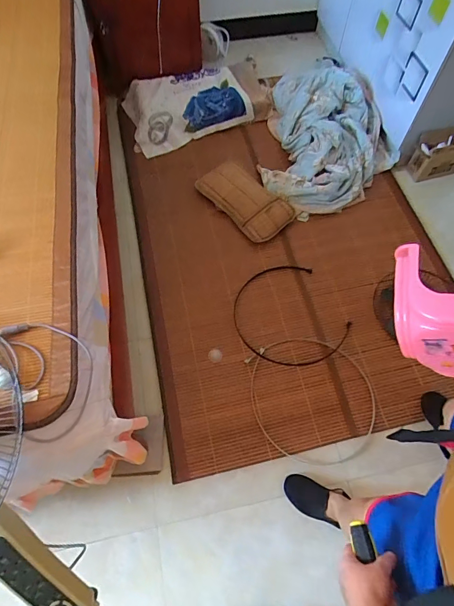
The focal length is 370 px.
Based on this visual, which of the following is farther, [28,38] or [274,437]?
[28,38]

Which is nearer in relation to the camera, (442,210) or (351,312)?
(351,312)

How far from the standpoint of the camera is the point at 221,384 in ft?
4.211

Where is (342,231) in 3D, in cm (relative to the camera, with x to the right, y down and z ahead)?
(47.1, -29.3, 151.2)

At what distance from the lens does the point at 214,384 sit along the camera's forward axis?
4.231 feet

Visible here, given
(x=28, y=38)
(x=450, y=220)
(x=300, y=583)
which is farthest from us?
(x=450, y=220)

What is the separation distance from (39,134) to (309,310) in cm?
104.8

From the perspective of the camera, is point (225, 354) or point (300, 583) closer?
point (300, 583)

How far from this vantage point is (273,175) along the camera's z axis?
1592 millimetres

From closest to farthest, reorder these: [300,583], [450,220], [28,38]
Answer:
[300,583]
[28,38]
[450,220]

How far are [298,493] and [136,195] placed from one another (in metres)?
1.490

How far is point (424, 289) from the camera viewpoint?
722 mm

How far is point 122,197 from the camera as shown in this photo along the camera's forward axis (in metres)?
1.693

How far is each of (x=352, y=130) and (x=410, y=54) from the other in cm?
39.0

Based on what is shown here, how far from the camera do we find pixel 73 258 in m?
0.871

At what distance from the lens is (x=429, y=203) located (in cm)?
159.0

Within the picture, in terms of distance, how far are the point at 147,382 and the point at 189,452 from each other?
0.874ft

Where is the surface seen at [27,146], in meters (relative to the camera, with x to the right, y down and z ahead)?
(-0.586, -0.459, 1.084)

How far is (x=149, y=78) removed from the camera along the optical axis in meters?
1.967

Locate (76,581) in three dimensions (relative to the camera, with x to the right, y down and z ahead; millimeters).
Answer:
(-261, 481, 645)

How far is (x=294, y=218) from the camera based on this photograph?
1.542 m

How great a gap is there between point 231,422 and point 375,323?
2.044ft

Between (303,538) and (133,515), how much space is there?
0.493 meters
